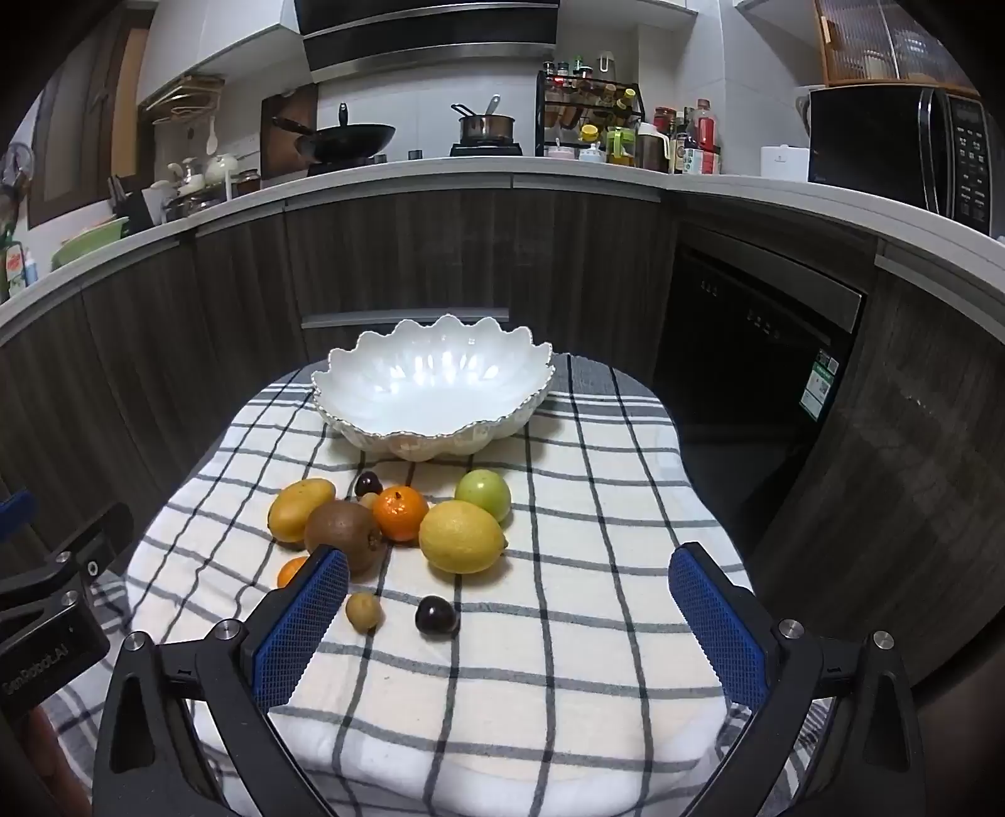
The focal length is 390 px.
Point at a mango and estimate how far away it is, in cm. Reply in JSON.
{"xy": [300, 509], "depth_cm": 28.7}
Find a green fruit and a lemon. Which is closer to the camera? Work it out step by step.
Green fruit: at (482, 494), depth ≈ 30.6 cm
Lemon: at (462, 536), depth ≈ 25.9 cm
Compare the depths: 25.9 < 30.6
Answer: lemon
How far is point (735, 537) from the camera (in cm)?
57.8
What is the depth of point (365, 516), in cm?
27.5
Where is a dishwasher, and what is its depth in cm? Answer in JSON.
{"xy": [760, 352], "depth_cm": 50.4}
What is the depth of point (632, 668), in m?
0.216
